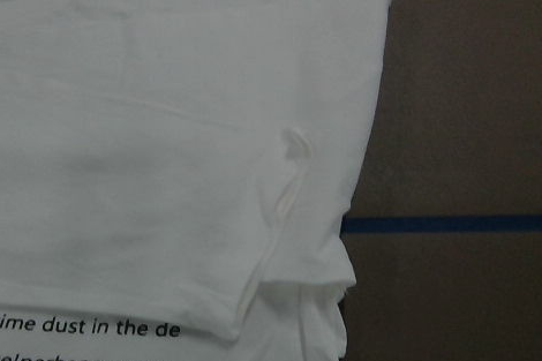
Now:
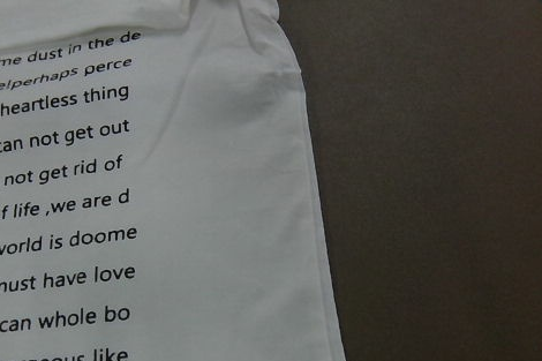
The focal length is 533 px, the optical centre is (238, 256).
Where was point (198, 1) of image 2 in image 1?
[254, 304]
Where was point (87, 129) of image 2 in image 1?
out of view
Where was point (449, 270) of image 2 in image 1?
out of view
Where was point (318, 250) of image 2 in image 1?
out of view
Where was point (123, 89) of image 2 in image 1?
out of view
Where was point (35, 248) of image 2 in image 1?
out of view
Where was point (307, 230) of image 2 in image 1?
out of view
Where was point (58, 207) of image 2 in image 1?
out of view
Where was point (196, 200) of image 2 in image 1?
out of view
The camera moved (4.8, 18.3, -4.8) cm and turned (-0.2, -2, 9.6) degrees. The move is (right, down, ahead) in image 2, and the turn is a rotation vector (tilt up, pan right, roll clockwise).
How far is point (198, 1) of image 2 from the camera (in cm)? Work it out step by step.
In image 1: (254, 304)
Lens distortion: small
Without the rotation = (254, 304) rotated by (0.2, 2, -9.6) degrees = (280, 297)
Parallax in y = 297 - 1 = 296 px
Pixels from centre = 297 - 256 = 41 px
Depth = (focal length × move down - pixels from centre × move ahead) / parallax = (533 × 18.3 - 41 × (-4.8)) / 296 = (9753.9 - (-196.8)) / 296 = 9950.7 / 296 = 33.6 cm
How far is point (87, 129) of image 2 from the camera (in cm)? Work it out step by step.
In image 1: out of view, so can't triangulate
Depth by eye ≈ 31.9 cm
